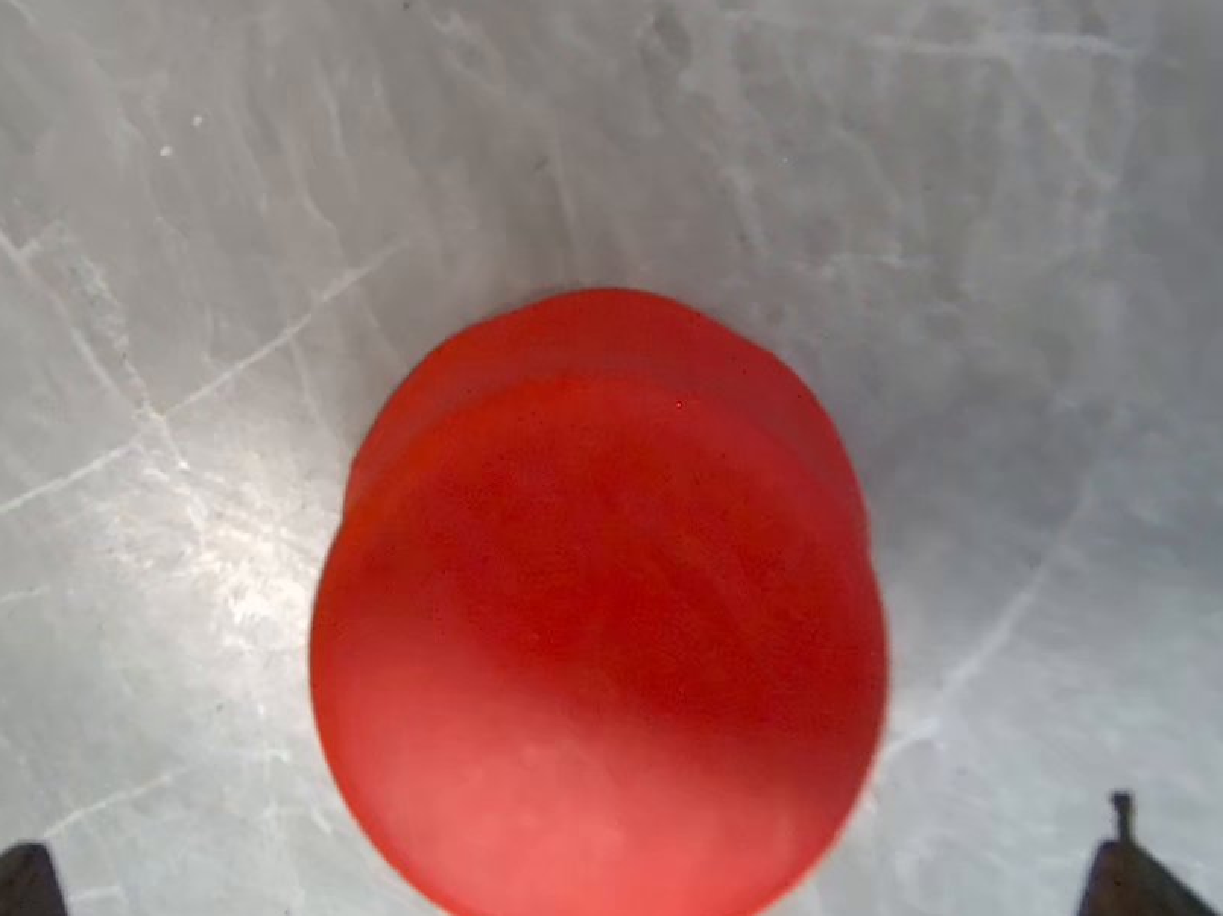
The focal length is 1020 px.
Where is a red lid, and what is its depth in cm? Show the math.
Location: (594, 628)
Edge pixels: (308, 677), (876, 578)
Size in the image = sqrt((876 - 308)^2 + (677 - 578)^2) = 577 px
Real size: about 6.4 cm
Depth = focal length * real size / size in the image = 1020 * 6.4 / 577 = 11.3 cm
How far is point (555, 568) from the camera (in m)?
0.109
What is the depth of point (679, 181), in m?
0.133
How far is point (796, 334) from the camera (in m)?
0.136
